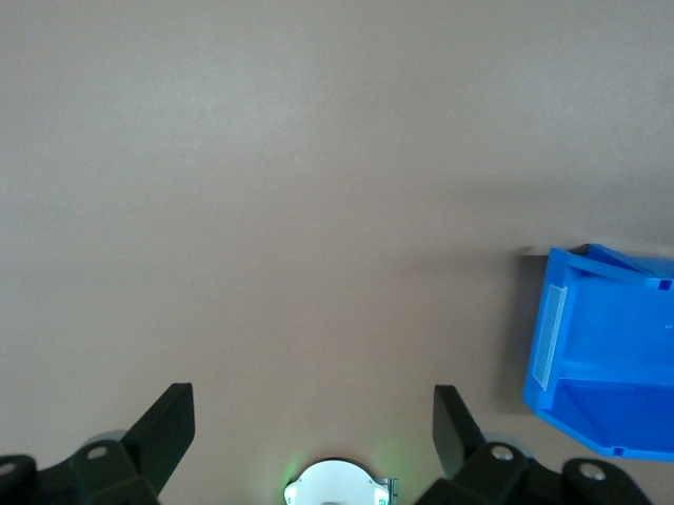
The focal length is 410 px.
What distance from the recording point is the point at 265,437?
0.691 metres

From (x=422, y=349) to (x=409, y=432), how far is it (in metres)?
0.154

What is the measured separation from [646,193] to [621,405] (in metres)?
0.307

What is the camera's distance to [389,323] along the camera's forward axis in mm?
623

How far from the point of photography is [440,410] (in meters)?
0.139

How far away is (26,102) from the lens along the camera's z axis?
56.6 cm

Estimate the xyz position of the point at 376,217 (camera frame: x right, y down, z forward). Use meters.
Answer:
(0.051, -0.057, 0.582)

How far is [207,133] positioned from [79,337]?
1.311 ft

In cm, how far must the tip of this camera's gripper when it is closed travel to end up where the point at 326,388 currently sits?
51.7

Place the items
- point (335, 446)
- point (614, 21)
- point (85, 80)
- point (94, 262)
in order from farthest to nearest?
point (335, 446)
point (94, 262)
point (85, 80)
point (614, 21)

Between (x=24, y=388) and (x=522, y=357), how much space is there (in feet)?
2.706

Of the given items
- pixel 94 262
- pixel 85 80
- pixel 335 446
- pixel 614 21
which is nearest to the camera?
pixel 614 21

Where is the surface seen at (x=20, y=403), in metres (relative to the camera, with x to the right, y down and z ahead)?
(-0.551, 0.253, 0.697)

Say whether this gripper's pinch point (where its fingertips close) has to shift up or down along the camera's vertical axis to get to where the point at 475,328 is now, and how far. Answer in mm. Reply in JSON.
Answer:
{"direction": "down", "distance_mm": 47}

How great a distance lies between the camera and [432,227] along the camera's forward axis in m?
0.582

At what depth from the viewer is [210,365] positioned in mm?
660

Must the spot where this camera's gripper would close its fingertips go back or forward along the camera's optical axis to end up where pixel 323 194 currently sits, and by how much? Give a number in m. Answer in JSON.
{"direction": "forward", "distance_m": 0.413}

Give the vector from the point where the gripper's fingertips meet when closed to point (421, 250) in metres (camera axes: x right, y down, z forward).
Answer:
(0.128, -0.071, 0.427)

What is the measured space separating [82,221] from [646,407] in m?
0.874

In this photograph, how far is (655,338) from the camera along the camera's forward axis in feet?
2.004

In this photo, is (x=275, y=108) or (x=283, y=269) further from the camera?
(x=283, y=269)

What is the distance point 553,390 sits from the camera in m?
0.563

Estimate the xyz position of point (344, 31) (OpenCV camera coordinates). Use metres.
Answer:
(0.006, -0.290, 0.520)

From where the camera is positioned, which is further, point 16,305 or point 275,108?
point 16,305

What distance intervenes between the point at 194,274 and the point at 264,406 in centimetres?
24.9

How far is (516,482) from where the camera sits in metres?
0.095

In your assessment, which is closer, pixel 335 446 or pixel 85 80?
pixel 85 80
